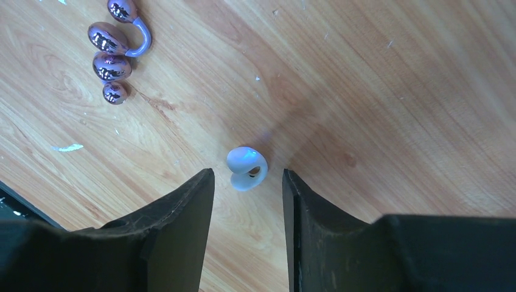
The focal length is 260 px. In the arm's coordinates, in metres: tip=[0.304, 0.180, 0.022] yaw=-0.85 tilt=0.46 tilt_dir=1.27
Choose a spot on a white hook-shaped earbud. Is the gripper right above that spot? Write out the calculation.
White hook-shaped earbud: at (247, 165)
Where the gripper would land: (246, 173)
Gap right in the image ≈ 0.001 m
Gap up in the image ≈ 0.006 m
Image right, in the arm's axes = (cos(yaw), sin(yaw)) = (cos(-0.85), sin(-0.85)) = (0.660, -0.751)
Image up, in the arm's axes = (-sin(yaw), cos(yaw)) = (0.751, 0.660)
Move = gap right * image right + gap up * image up = 0.001 * (0.660, -0.751) + 0.006 * (0.751, 0.660) = (0.005, 0.003) m
Goal = tip + move = (0.304, 0.180) + (0.005, 0.003) = (0.309, 0.183) m
Length of the move = sqrt(0.005^2 + 0.003^2) = 0.006 m
Lined up (within 0.02 m)? 0.006 < 0.02, so yes
